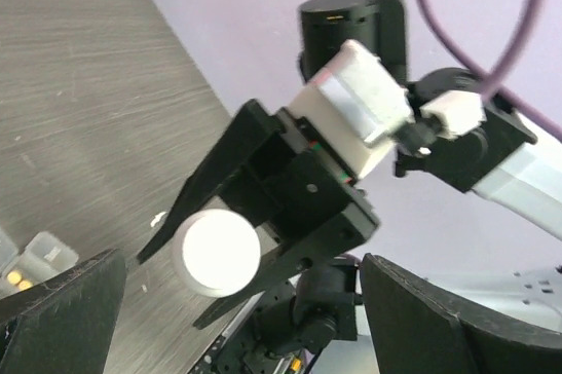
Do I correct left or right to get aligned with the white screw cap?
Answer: left
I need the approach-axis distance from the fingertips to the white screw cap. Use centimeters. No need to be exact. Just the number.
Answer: 4
